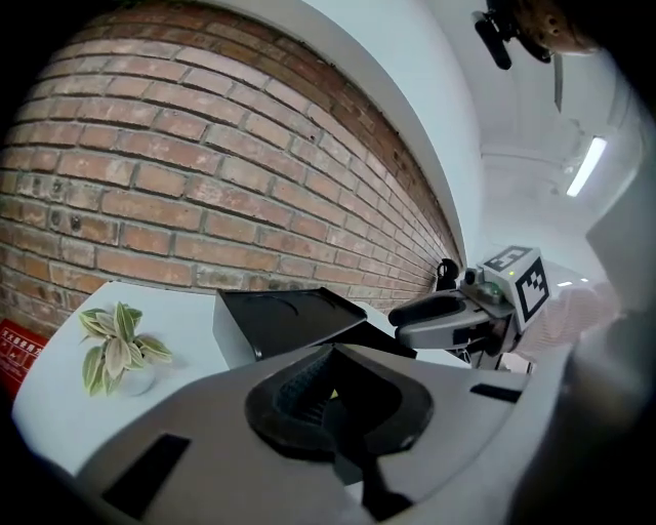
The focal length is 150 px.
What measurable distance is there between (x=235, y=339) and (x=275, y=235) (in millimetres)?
264

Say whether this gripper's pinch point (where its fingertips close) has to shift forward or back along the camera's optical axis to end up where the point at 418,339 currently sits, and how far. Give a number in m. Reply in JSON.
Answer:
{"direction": "forward", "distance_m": 0.029}

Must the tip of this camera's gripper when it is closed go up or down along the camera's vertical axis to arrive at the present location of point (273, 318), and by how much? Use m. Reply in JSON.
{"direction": "down", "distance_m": 0.022}

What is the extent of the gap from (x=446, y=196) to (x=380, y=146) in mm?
546

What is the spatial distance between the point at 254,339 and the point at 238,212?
0.894ft

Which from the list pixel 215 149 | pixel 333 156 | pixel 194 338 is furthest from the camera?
pixel 333 156

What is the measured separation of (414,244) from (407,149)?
50.7cm

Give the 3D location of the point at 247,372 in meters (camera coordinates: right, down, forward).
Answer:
(-0.043, 0.057, 0.066)

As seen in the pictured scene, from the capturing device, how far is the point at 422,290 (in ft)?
3.87

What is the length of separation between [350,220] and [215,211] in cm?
37.3

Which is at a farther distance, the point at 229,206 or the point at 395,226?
the point at 395,226

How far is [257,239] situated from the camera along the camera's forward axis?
33.6cm

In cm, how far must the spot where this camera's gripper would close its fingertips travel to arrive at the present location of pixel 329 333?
11.3

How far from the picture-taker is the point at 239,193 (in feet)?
0.93

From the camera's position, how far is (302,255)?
0.42 m

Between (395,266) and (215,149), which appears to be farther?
(395,266)

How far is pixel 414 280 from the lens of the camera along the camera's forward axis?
978 millimetres

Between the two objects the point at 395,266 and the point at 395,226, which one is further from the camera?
the point at 395,266

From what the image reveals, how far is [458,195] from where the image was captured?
30.14 inches

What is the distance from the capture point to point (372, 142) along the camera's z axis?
0.44 meters

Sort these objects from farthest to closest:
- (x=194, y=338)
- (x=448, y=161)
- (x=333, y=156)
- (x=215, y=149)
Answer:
(x=448, y=161) → (x=333, y=156) → (x=215, y=149) → (x=194, y=338)

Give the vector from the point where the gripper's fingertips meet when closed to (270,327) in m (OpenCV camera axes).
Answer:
(-0.082, 0.026, 0.068)

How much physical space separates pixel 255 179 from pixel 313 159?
0.16 m

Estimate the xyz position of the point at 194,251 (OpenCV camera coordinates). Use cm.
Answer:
(-27.9, -2.6, 26.0)

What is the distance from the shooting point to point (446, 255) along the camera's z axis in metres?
1.40

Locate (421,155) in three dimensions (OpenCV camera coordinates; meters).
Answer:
(0.389, -0.460, 0.516)

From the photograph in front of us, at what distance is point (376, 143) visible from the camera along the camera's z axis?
453 mm
